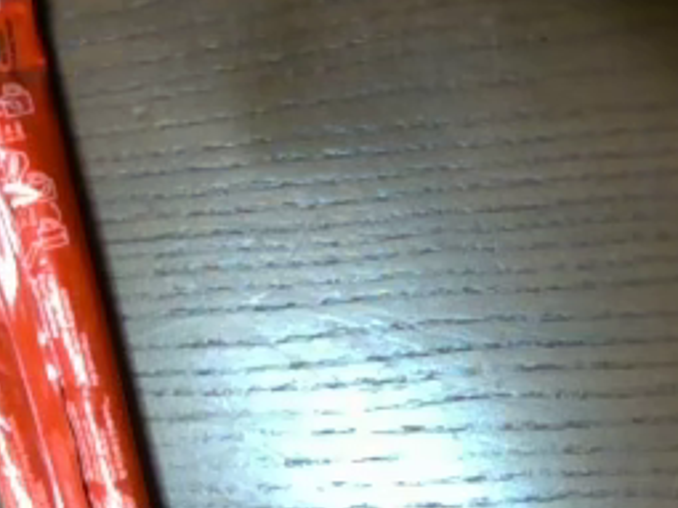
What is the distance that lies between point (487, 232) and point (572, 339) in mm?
25

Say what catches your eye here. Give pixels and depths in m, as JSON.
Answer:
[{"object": "stick pack", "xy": [9, 259], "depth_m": 0.154}]

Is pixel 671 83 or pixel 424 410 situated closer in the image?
pixel 671 83

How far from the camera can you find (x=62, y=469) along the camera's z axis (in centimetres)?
16.8

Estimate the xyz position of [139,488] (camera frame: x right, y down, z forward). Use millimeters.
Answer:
(-39, 46, 171)

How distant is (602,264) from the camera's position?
0.147 meters

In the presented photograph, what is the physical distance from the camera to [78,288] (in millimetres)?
156

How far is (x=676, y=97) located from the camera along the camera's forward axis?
0.136 m

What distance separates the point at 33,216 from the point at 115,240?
0.015 m

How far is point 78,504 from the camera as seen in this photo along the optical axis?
0.558 feet

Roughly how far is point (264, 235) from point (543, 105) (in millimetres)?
53

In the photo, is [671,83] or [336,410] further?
[336,410]

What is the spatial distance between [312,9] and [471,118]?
31mm

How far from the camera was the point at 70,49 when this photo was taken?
14.9 cm

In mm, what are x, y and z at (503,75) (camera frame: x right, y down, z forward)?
(27, -29, 139)

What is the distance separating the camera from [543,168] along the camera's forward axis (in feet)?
0.469

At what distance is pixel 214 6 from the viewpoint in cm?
14.3
